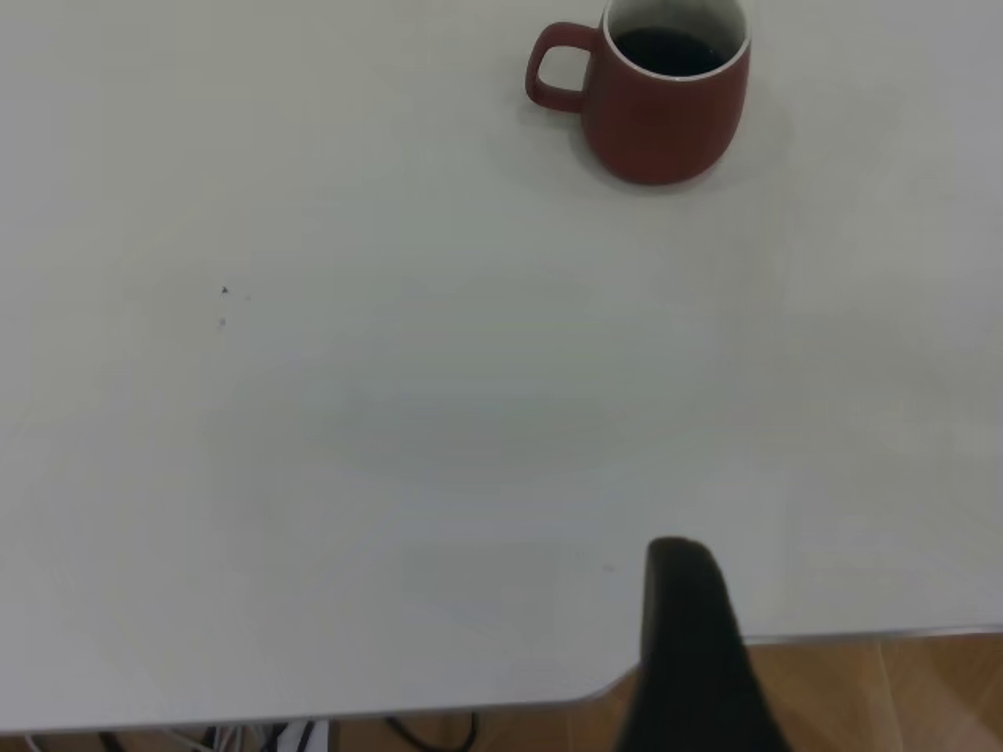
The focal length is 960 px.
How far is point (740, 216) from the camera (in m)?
0.552
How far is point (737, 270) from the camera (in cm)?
53.7
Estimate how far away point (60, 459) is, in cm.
49.6
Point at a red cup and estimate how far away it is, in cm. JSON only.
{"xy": [665, 97], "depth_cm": 49.3}
